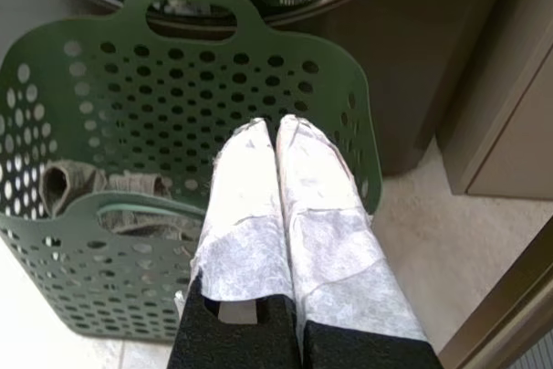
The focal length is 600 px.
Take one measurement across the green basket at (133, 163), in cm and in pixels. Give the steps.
True span: about 38.1 cm
Edge pixels: (7, 244), (325, 41)
Apparent span = sqrt((325 - 7)^2 + (244 - 41)^2) = 377 px
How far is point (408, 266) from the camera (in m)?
0.83
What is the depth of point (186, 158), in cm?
80.0
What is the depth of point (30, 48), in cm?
63.9
